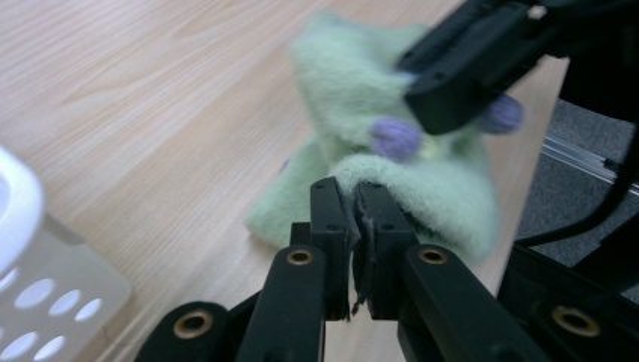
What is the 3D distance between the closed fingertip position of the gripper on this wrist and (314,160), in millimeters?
45

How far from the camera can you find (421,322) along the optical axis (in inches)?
2.59

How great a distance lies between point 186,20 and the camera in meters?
0.247

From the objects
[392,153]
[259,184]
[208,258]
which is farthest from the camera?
[259,184]

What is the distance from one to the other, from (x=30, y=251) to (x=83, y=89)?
16.0 centimetres

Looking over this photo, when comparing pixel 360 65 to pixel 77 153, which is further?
pixel 77 153

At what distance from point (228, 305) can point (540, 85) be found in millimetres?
258

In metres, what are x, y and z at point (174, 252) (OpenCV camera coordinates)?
(-0.069, 0.034, 0.154)

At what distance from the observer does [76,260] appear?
9.8 centimetres

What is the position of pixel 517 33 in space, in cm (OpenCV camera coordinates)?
(5.7, -4.2, 9.3)

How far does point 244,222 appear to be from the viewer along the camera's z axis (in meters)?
0.165

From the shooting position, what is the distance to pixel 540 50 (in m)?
0.095

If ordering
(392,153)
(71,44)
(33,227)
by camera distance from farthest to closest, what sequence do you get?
1. (71,44)
2. (392,153)
3. (33,227)

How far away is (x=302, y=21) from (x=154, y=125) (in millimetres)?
141

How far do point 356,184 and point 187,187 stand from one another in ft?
0.370

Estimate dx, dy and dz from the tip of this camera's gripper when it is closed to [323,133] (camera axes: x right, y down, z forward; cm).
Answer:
(-0.8, -2.5, 1.0)

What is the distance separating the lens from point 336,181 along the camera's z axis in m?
0.096

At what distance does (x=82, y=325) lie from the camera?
0.387 feet

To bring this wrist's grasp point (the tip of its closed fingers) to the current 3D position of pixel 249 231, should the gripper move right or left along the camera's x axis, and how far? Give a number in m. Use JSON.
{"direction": "left", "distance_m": 0.044}

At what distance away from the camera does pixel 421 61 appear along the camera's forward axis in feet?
0.305

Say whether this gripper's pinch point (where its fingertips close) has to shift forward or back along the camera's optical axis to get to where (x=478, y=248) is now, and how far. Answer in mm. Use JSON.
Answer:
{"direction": "back", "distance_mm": 25}

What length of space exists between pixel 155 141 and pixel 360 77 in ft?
0.435

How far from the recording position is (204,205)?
6.60 inches

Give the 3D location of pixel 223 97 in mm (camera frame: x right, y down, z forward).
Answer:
(-61, -54, 209)

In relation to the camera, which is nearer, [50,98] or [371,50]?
[371,50]

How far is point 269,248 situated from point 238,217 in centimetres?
2.3
